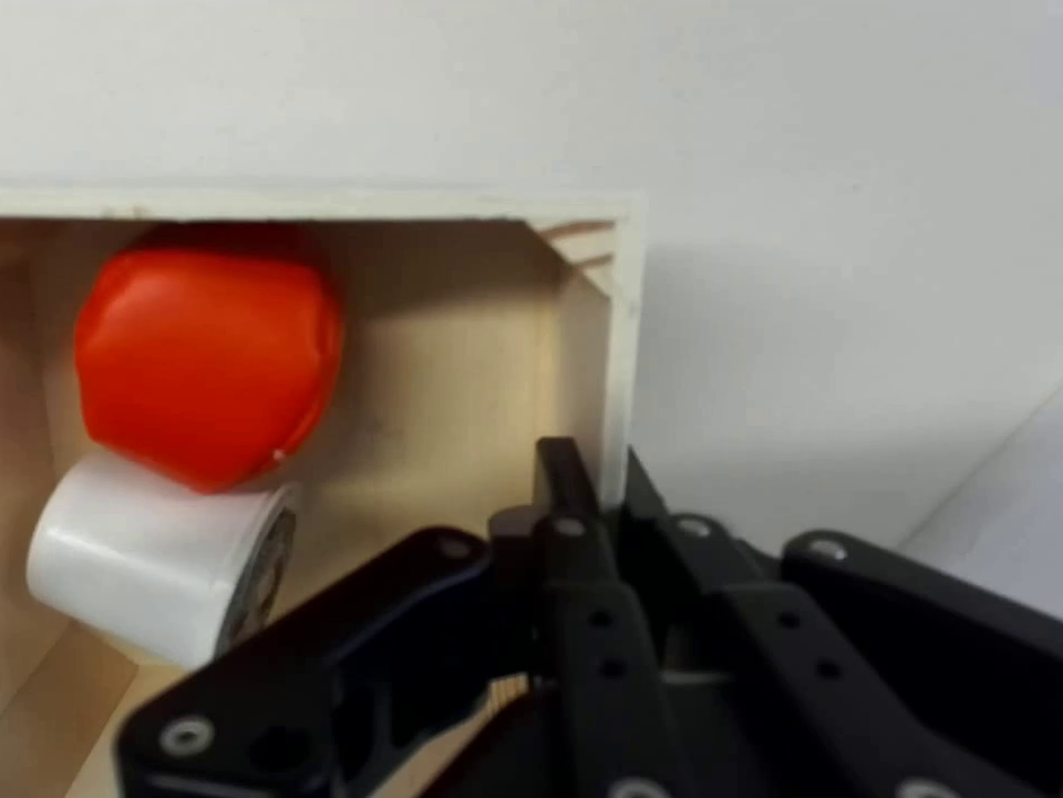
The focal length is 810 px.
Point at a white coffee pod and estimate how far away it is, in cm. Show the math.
Position in the image: (141, 559)
Endpoints: (31, 542), (276, 585)
Span in the image = sqrt((276 - 31)^2 + (585 - 542)^2) = 249 px
Actual span: about 4.8 cm
Depth = focal length * actual span / span in the image = 810 * 4.8 / 249 = 15.6 cm
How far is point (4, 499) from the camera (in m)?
0.169
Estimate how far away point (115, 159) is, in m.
0.238
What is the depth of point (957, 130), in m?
0.236
